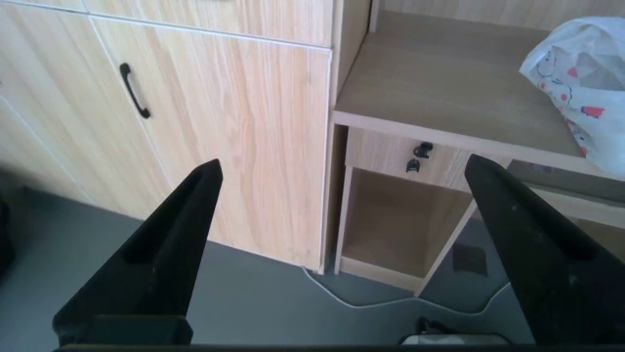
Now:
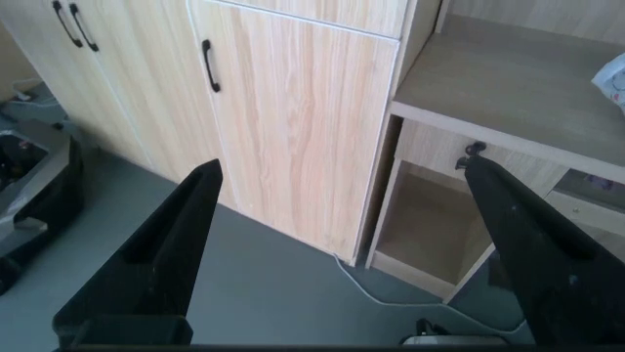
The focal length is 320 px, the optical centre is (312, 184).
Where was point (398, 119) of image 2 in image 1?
[343, 128]
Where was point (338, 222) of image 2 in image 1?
[299, 235]
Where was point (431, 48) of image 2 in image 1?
[367, 49]
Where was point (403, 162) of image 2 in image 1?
[355, 169]
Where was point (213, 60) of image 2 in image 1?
[136, 84]
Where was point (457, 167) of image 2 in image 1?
[408, 169]
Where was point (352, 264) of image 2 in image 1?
[320, 272]
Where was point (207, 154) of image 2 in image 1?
[150, 183]
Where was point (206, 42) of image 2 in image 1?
[124, 66]
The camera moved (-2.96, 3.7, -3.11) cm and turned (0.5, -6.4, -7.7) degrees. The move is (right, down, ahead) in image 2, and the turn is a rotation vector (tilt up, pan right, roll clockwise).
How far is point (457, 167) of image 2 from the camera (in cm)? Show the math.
Same point in image 1: (408, 169)
Lens distortion: small
With the camera's turn undone = (408, 169) rotated by (-0.5, 6.4, 7.7) degrees = (449, 187)
Parallax in y = 187 - 167 = 20 px
Pixels from centre = 187 - 184 = 3 px
Depth = (focal length * move down - pixels from centre * move ahead) / parallax = (320 * 3.7 - 3 * (-3.11)) / 20 = (1184 - (-9.33)) / 20 = 1193.33 / 20 = 59.7 cm
